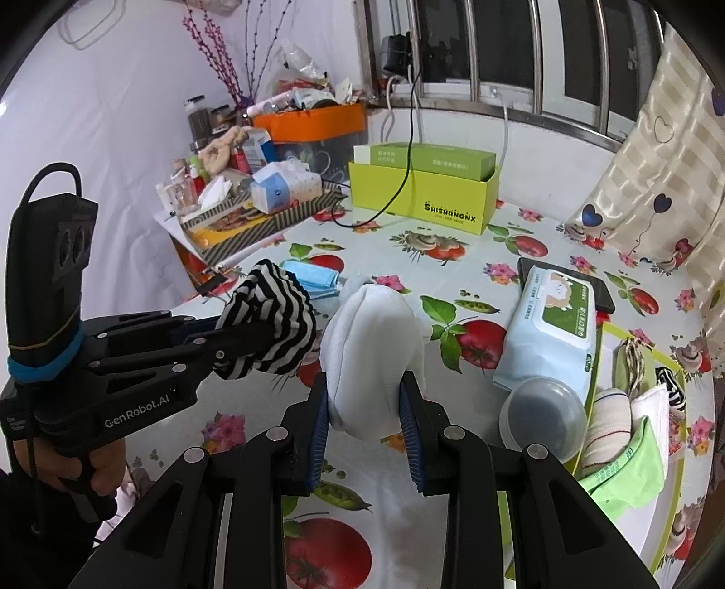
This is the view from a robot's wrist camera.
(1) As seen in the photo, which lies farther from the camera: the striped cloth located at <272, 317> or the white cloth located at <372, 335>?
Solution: The striped cloth
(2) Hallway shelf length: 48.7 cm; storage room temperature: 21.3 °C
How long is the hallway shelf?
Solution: 48.7 cm
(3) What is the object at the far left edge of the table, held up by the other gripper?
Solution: It is a black-and-white striped piece of fabric, bunched up.
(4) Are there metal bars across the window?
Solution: Yes, there are.
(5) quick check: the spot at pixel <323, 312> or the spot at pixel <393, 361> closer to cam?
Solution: The spot at pixel <393, 361>
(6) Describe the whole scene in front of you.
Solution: You are at a table with a printed cover of vegetables and flowers, holding a white piece of fabric in your jaws while a second, hand-held gripper reaches in from the left. Boxes, a pack of wipes, a round plastic container and a tray of small fabric items sit on the table. Behind it are a barred window and a patterned curtain.
